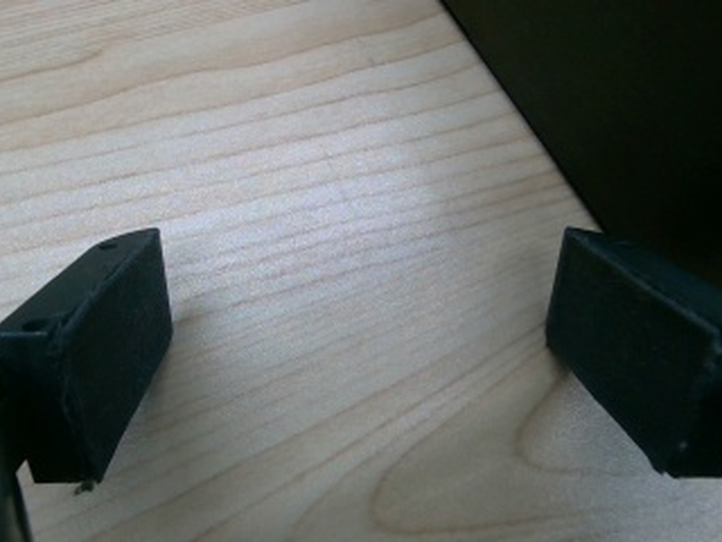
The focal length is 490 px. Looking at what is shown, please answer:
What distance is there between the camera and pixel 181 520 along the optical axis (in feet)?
0.277

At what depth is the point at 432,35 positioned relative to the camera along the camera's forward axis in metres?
0.139

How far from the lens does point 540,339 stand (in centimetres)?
10.4

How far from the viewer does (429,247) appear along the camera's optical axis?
0.363 ft

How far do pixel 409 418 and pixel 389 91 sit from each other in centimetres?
8.3

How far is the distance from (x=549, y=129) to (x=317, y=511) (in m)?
0.098

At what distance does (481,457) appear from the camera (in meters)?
0.093

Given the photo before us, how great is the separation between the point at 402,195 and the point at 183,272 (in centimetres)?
5.3

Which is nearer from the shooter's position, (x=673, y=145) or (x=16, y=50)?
(x=673, y=145)

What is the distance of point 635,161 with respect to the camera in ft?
0.323

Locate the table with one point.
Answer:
(301, 136)

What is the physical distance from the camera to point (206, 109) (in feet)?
0.402

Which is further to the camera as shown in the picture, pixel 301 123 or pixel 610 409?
pixel 301 123

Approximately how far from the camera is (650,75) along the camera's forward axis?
0.290 feet

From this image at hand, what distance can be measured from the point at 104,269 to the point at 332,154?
0.207ft

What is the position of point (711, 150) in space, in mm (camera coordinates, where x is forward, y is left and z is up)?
(83, -57, 20)

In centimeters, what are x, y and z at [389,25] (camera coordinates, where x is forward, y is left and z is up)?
(13.9, -0.8, 7.0)

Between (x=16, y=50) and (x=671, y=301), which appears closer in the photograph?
(x=671, y=301)
